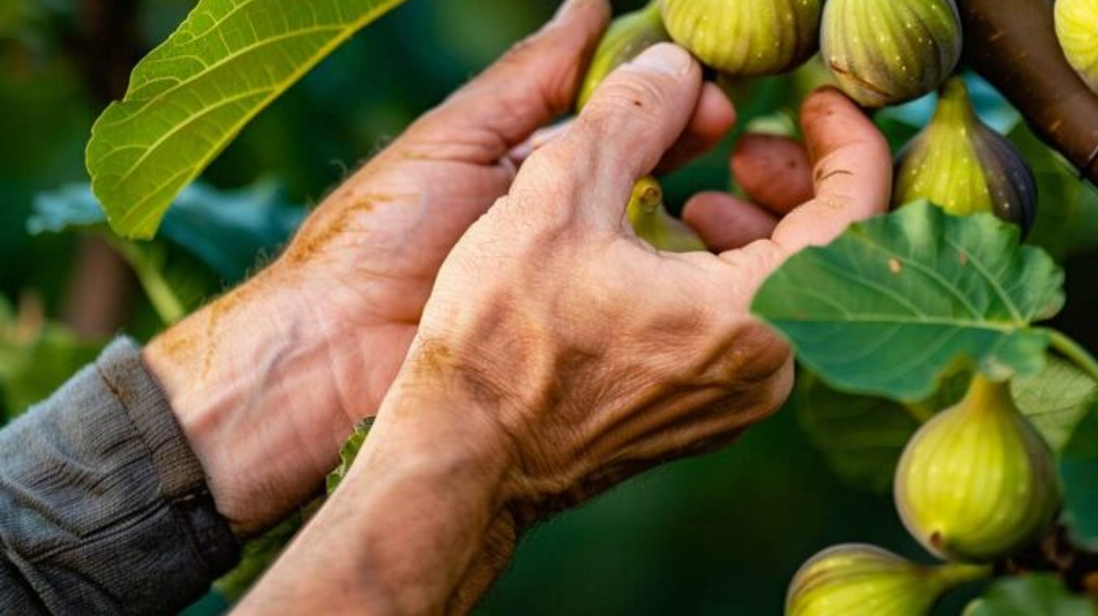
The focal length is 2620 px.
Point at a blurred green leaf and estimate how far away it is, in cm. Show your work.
Pixel: (915, 302)
Opposite edges: (756, 312), (1061, 292)
Apparent size = sqrt((1061 - 756)^2 + (312 - 292)^2) = 306 px
True size ≈ 8.0 cm
Distance = focal length * true size / apparent size = 2620 * 8.0 / 306 = 68.5 cm
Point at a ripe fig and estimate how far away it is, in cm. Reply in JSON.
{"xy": [891, 8], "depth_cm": 72.6}
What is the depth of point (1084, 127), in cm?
74.9
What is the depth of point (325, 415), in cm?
90.1
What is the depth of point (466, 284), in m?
0.76
